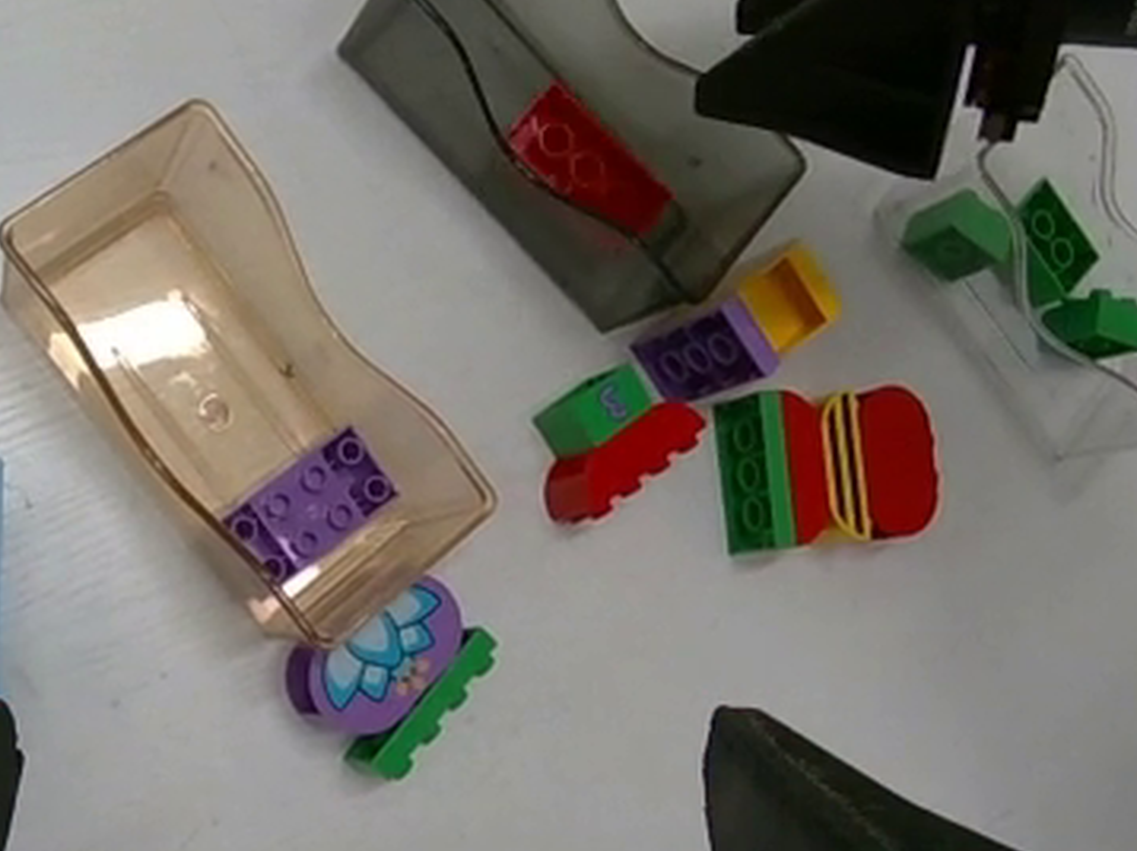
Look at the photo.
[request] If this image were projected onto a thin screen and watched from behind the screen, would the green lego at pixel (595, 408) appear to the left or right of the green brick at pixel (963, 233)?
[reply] right
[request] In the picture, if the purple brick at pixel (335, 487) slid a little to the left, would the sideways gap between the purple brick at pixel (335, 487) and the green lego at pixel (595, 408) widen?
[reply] yes
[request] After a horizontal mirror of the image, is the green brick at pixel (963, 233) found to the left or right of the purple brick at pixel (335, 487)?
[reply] left
